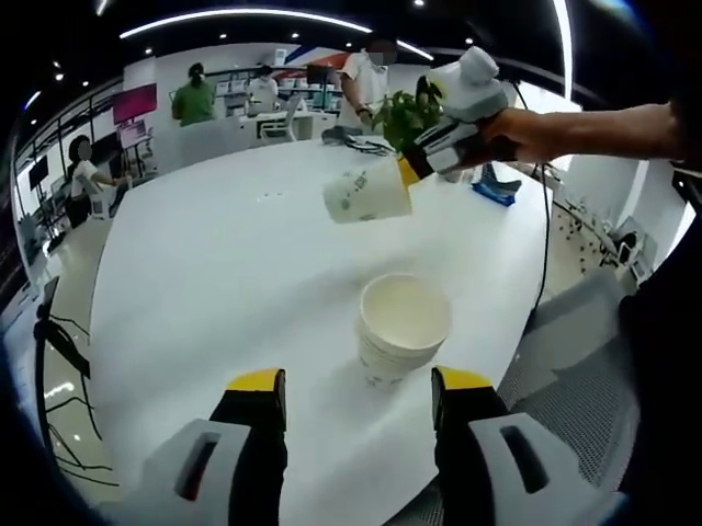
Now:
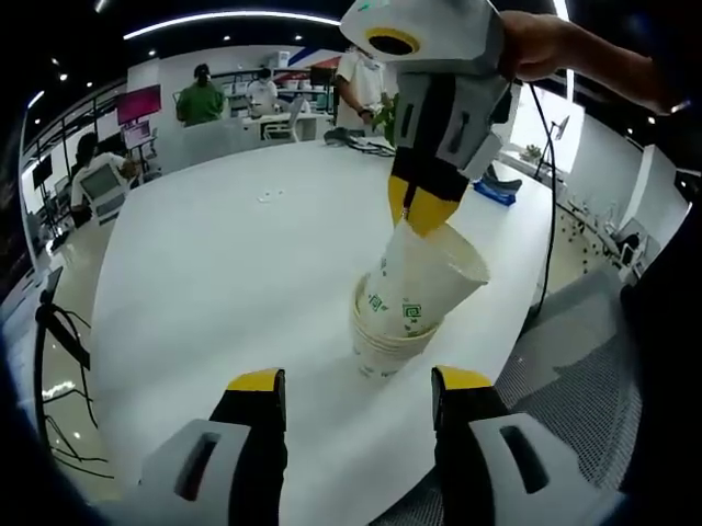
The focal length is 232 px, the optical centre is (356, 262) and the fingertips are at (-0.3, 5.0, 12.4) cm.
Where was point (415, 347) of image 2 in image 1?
[420, 357]
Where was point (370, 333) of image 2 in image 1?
[376, 342]
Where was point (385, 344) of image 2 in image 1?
[391, 353]
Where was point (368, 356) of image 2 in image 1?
[373, 365]
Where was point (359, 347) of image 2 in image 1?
[365, 357]
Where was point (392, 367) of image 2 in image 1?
[397, 375]
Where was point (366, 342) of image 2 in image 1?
[372, 351]
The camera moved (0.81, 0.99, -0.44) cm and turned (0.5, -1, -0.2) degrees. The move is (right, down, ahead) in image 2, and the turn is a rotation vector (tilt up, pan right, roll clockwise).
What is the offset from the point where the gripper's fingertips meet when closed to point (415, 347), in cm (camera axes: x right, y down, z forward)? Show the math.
In image 1: (420, 357)
Lens distortion: too large to triangulate
Estimated depth ≈ 17.3 cm
Right of the camera ≈ 4.7 cm
Down from the camera ≈ 6.9 cm
From the fingertips = (right, down, depth) − fingertips = (4.7, 6.9, 17.3) − (-0.3, 5.0, 12.4) = (5.0, 1.9, 4.9) cm
If I closed now, would that point be between the fingertips? no
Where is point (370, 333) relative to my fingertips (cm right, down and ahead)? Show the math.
In image 1: (376, 342)
Lens distortion: too large to triangulate
Estimated depth ≈ 17.6 cm
Right of the camera ≈ 1.2 cm
Down from the camera ≈ 5.6 cm
From the fingertips = (right, down, depth) − fingertips = (1.2, 5.6, 17.6) − (-0.3, 5.0, 12.4) = (1.5, 0.6, 5.2) cm
If I closed now, would that point be between the fingertips? no
